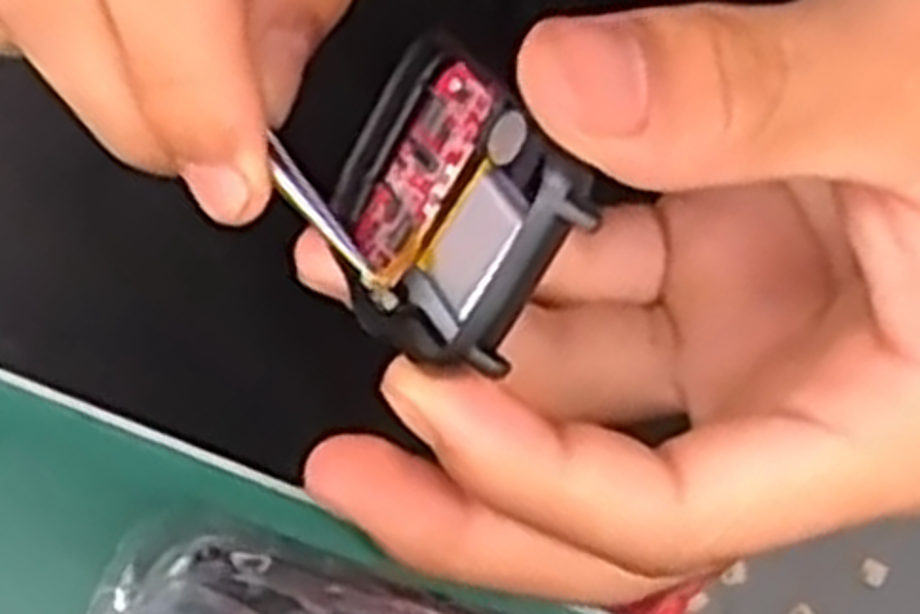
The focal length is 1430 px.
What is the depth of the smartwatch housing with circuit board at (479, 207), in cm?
19.7
